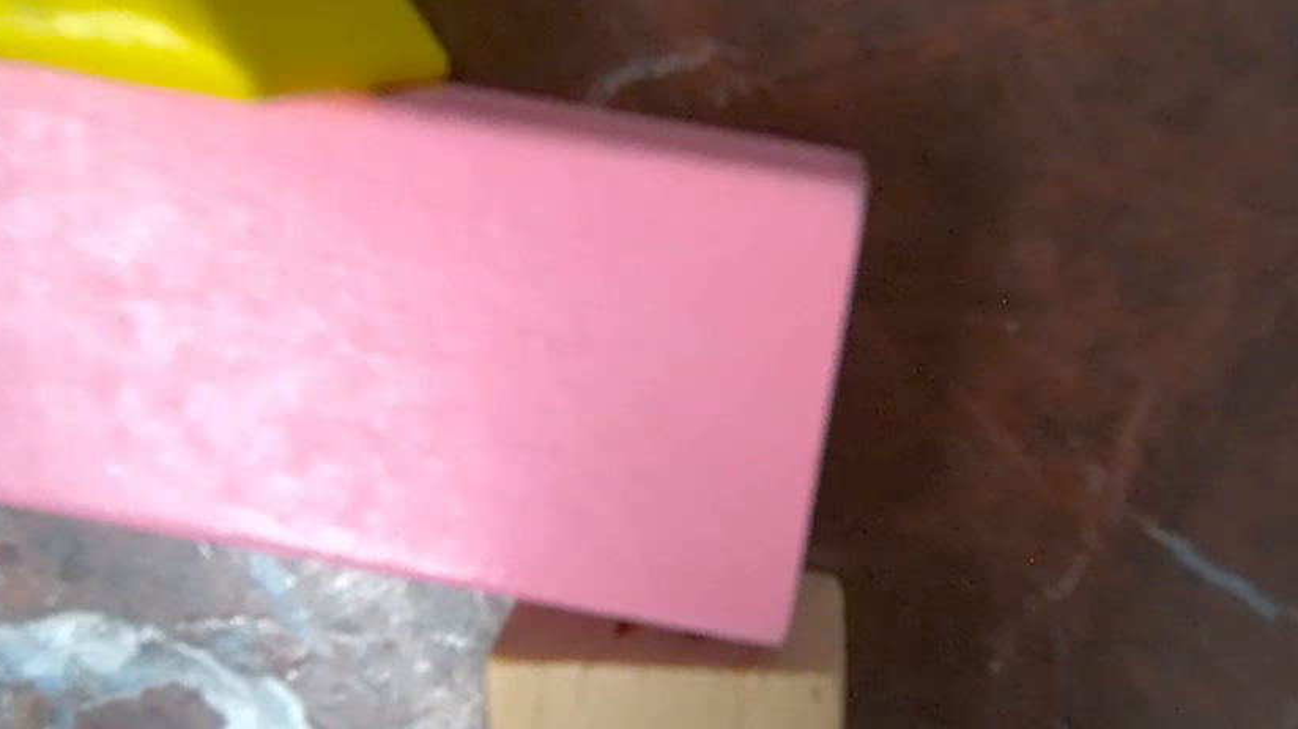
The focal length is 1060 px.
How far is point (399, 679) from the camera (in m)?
0.091
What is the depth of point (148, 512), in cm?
7.1
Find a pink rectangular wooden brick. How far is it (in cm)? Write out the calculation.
Pixel: (372, 340)
Opposite edges: (291, 555), (368, 98)
Apparent size = sqrt((368 - 291)^2 + (555 - 98)^2) = 463 px
True size: about 2.9 cm
Distance = focal length * true size / apparent size = 1060 * 2.9 / 463 = 6.6 cm
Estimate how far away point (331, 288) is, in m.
0.065
